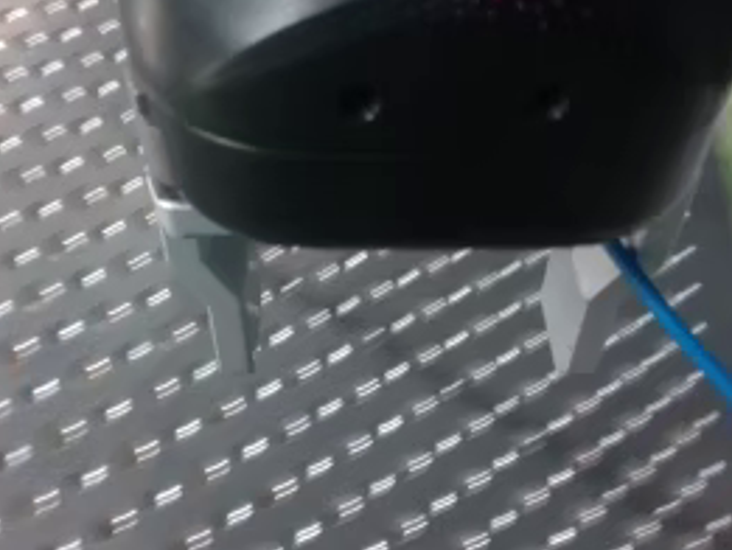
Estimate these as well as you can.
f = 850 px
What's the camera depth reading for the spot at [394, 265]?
30.2cm.
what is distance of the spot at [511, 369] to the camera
29.3cm.
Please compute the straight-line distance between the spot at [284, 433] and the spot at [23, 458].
7.2cm.
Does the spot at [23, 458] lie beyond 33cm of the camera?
Nope.
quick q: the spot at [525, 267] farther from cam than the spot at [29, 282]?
Yep.
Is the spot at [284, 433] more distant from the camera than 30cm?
Nope.
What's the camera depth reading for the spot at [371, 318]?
28.5cm.
